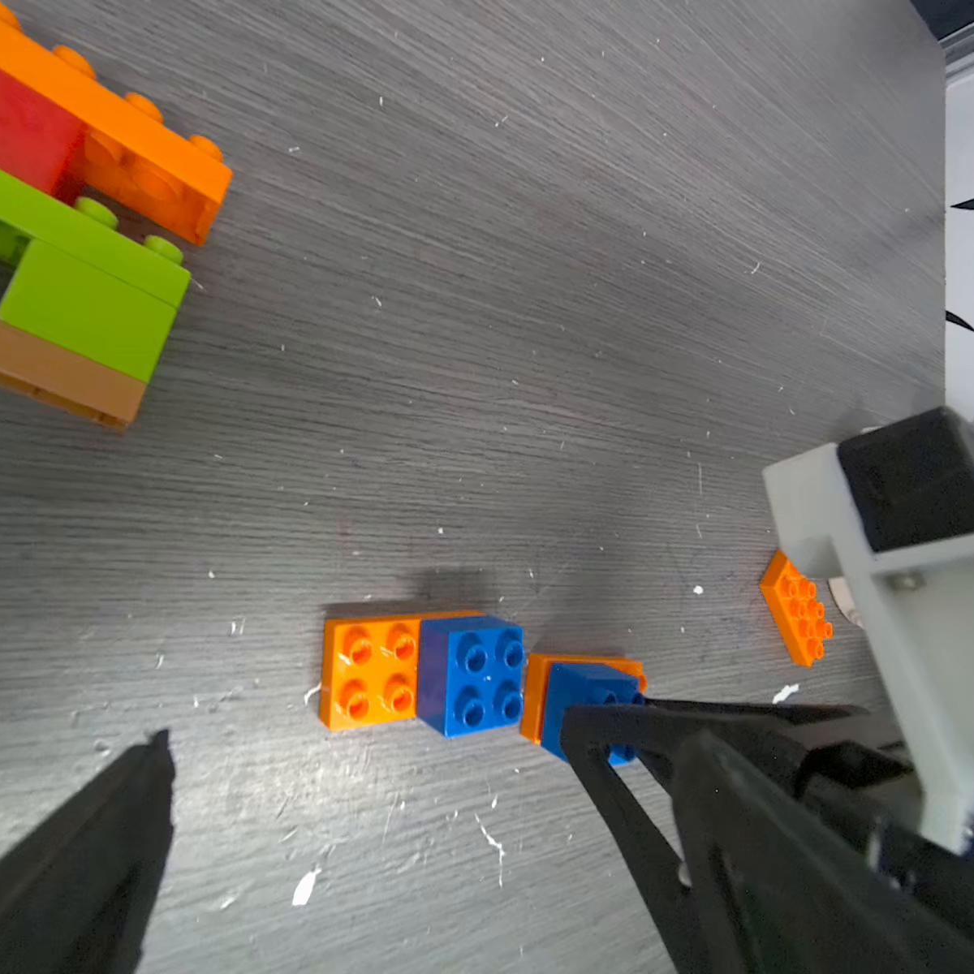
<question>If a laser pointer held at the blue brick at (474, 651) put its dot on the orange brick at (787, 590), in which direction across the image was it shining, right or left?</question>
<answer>right</answer>
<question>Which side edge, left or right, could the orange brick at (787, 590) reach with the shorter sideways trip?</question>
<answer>right</answer>
